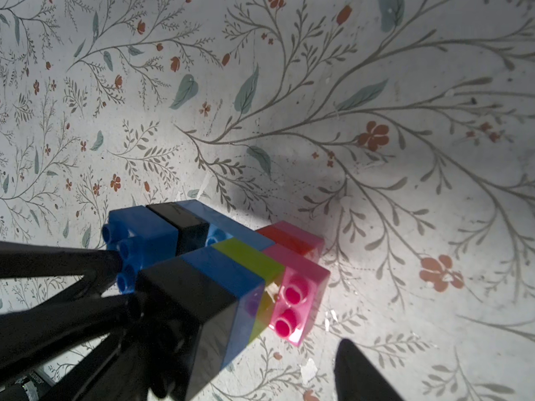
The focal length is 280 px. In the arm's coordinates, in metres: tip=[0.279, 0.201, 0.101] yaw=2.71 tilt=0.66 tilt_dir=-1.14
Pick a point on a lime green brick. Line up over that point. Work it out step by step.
Lime green brick: pixel (249, 257)
Going straight down, the gripper lands at: (292, 309)
Offset right in the picture ≈ -0.017 m
Offset up in the picture ≈ 0.022 m
Picture right, in the arm's axes = (cos(yaw), sin(yaw)) = (cos(2.71), sin(2.71)) = (-0.908, 0.418)
Picture up, in the arm's axes = (-sin(yaw), cos(yaw)) = (-0.418, -0.908)
Move = offset right * picture right + offset up * picture up = -0.017 * (-0.908, 0.418) + 0.022 * (-0.418, -0.908) = (0.006, -0.027) m
Target = tip + move = (0.279, 0.201) + (0.006, -0.027) = (0.285, 0.174) m
Length of the move = sqrt(0.006^2 + (-0.027)^2) = 0.028 m
Lined up to begin with (within 0.02 m)? 0.028 >= 0.02, so no
